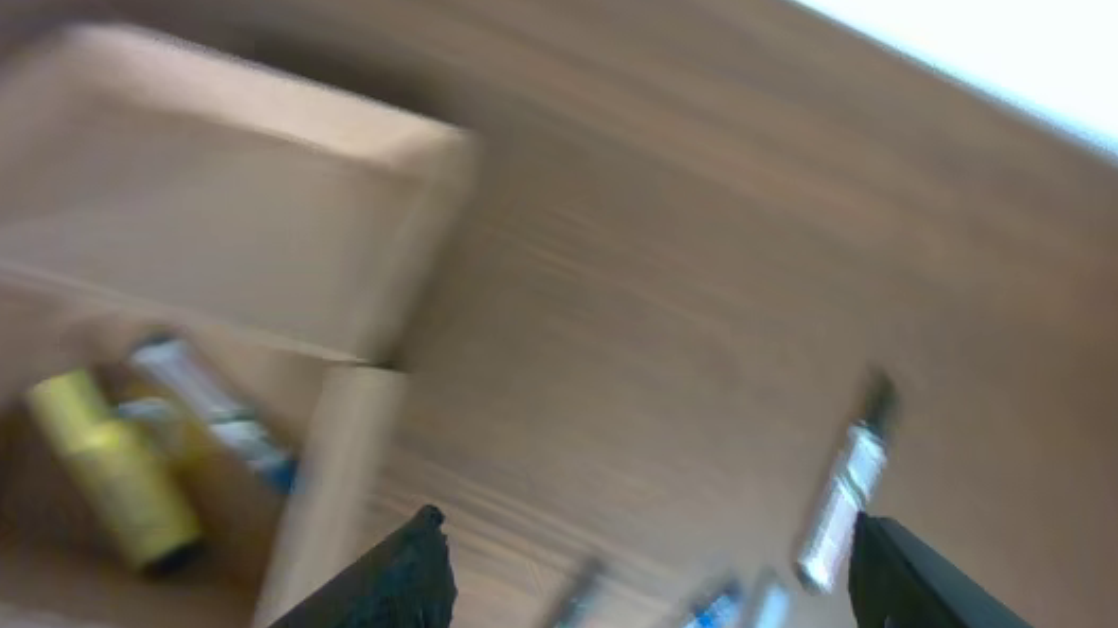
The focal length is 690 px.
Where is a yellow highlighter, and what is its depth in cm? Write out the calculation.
Pixel: (117, 469)
Edges: (56, 377), (178, 563)
Apparent size = sqrt((178 - 56)^2 + (563 - 377)^2) = 222 px
True size: about 11.7 cm
Depth = focal length * true size / apparent size = 690 * 11.7 / 222 = 36.4 cm
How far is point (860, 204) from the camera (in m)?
0.48
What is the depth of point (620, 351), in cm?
43.6
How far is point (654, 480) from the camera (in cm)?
42.8
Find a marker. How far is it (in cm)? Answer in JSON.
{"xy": [580, 595], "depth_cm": 41.1}
